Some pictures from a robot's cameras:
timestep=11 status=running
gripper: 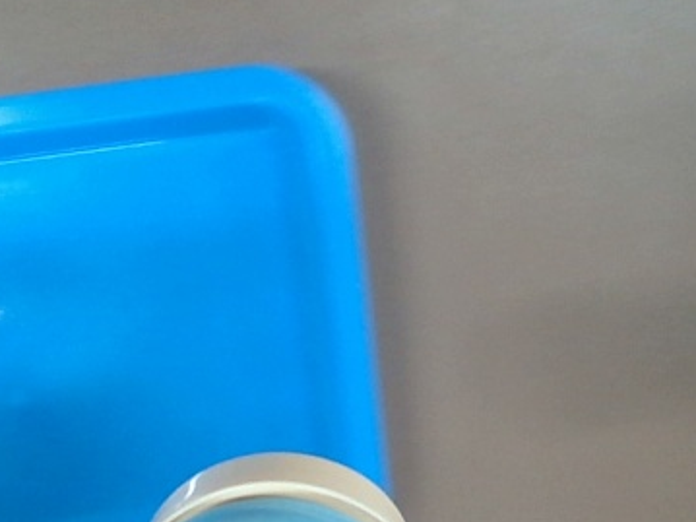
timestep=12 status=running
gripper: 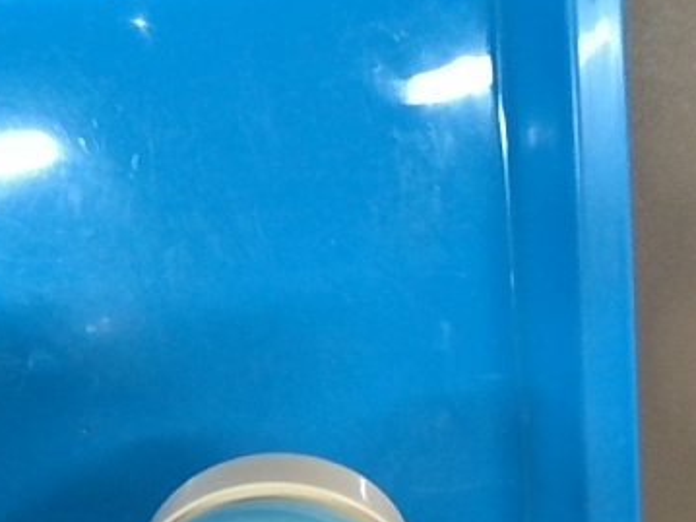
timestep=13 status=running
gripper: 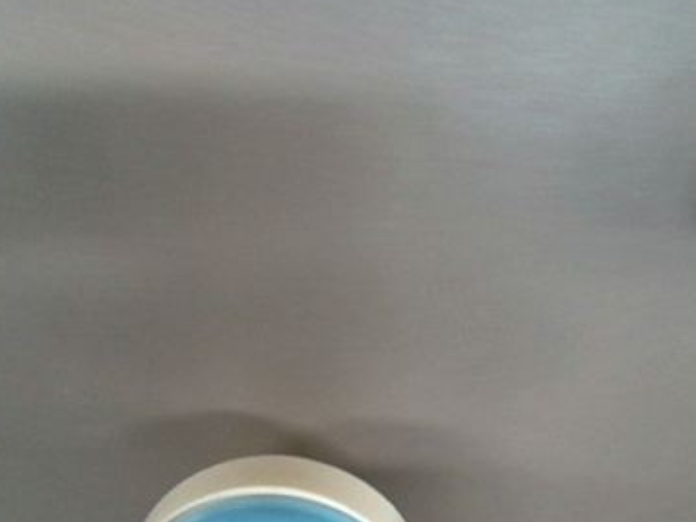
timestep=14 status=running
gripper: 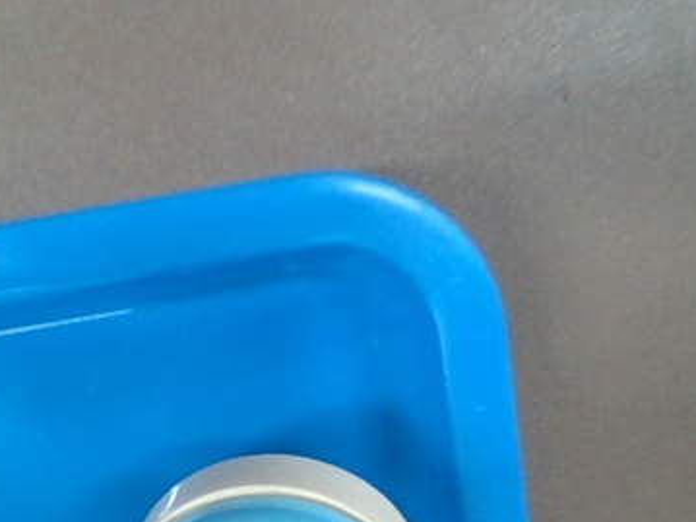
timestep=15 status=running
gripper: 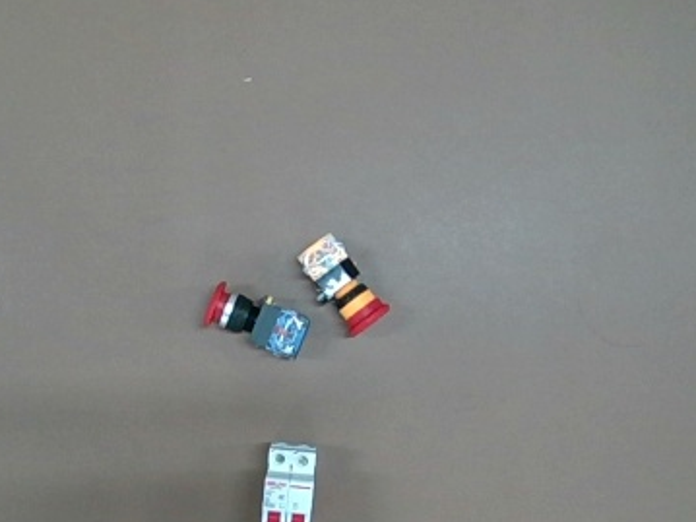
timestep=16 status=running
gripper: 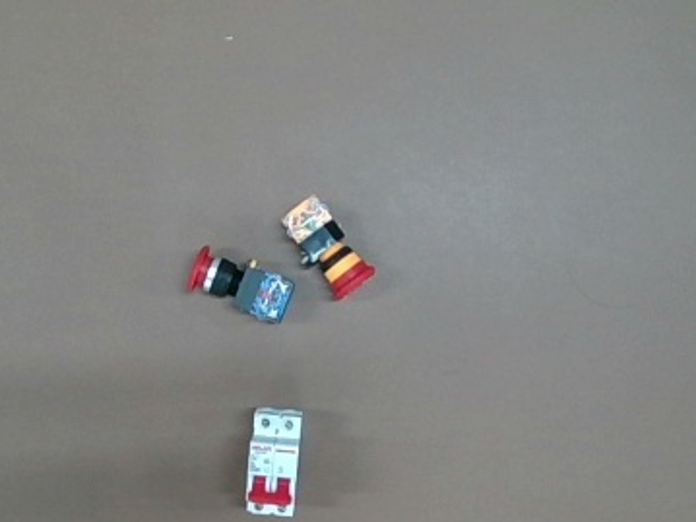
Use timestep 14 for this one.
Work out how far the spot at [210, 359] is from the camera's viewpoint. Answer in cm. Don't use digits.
Eighteen centimetres
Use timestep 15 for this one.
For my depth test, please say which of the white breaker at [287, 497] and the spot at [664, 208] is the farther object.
The spot at [664, 208]
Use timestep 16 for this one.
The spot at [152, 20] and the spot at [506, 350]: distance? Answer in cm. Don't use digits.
Thirty-eight centimetres
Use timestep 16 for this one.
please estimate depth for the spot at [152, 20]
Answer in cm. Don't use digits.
Fifty-nine centimetres
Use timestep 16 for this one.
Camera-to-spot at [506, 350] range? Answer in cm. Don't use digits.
Sixty centimetres
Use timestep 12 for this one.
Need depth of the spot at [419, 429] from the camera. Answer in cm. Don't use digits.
Twenty-two centimetres
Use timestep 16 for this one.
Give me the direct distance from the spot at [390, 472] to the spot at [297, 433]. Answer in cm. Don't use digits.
Nine centimetres
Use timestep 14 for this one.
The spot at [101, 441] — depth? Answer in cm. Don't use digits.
Eighteen centimetres
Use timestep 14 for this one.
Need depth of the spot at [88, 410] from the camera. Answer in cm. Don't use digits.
Seventeen centimetres
